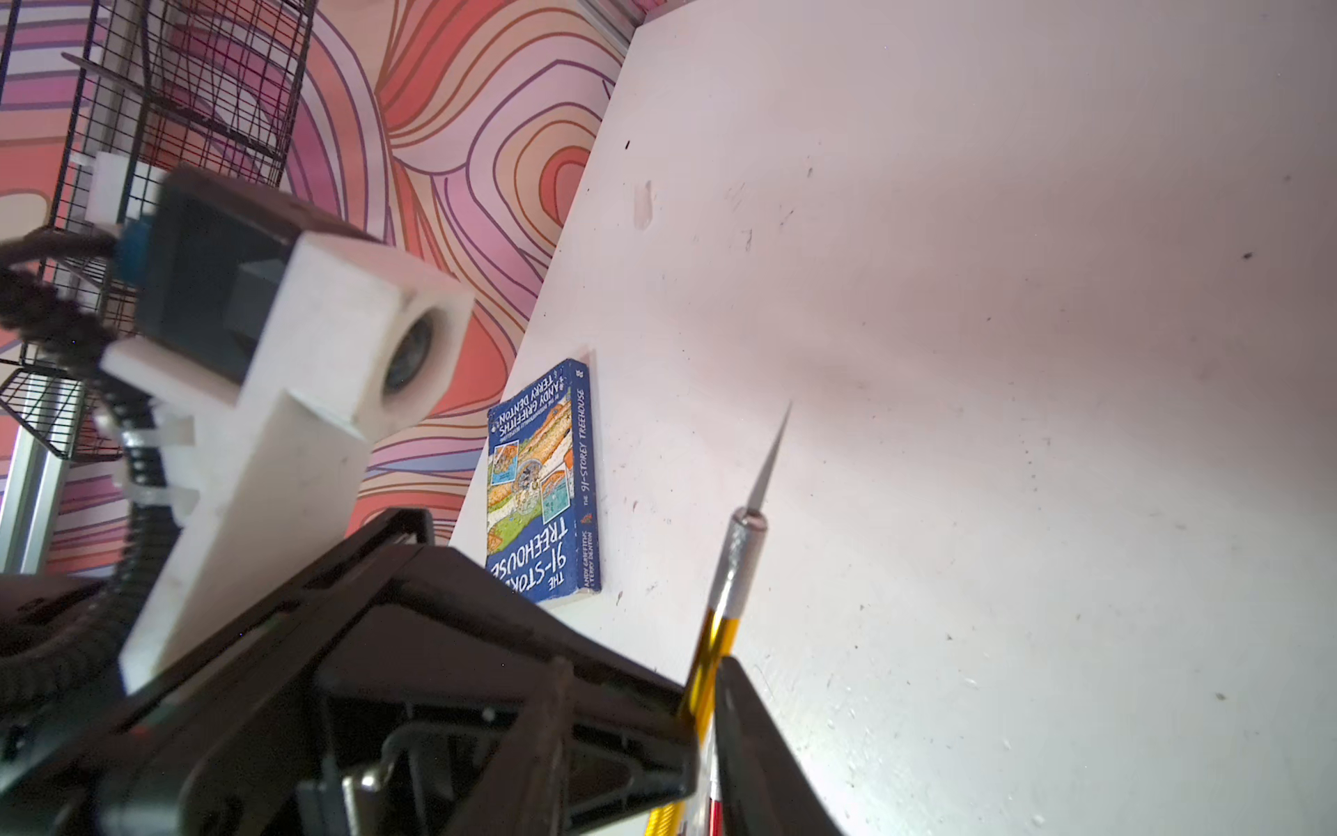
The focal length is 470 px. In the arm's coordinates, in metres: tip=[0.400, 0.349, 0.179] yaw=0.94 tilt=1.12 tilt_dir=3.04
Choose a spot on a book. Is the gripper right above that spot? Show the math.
Book: pixel (540, 448)
Spot straight below the gripper: (648, 684)
Error right in the image ~ -0.287 m
Error up in the image ~ 0.161 m
Image right, in the arm's axes = (cos(yaw), sin(yaw)) = (cos(0.94), sin(0.94)) = (0.590, 0.808)
Image up, in the arm's axes = (-sin(yaw), cos(yaw)) = (-0.808, 0.590)
Move = error right * image right + error up * image up = -0.287 * (0.590, 0.808) + 0.161 * (-0.808, 0.590) = (-0.299, -0.137) m
New position = tip + move = (0.400, 0.349) + (-0.299, -0.137) = (0.101, 0.212) m
Length of the move = sqrt((-0.299)**2 + (-0.137)**2) = 0.329 m
Lined up (within 0.02 m)? 0.329 >= 0.02, so no
